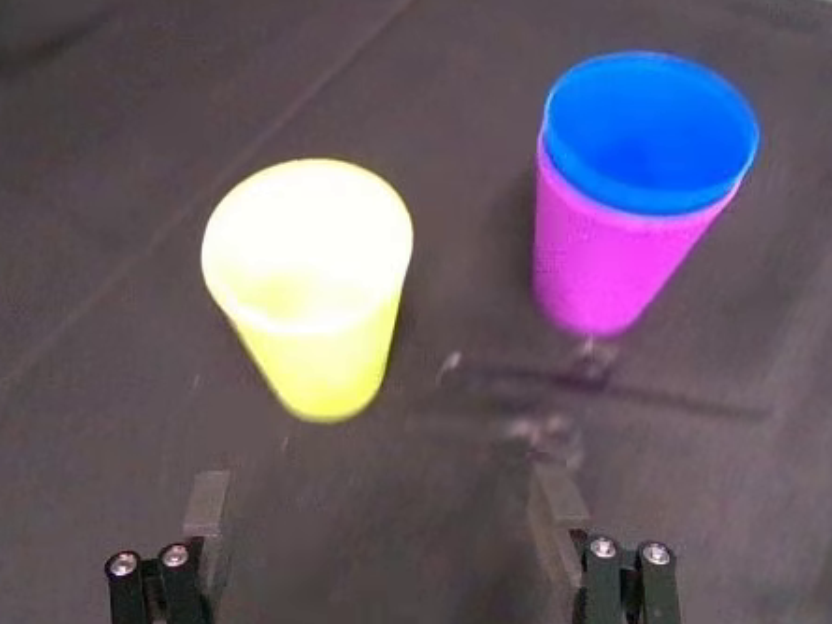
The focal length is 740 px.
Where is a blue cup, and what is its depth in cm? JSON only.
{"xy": [649, 131], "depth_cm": 26.4}
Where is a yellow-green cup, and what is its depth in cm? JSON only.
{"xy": [309, 243], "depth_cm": 26.0}
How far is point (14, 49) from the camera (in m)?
0.429
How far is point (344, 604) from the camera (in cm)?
23.9
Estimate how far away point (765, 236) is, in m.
0.314
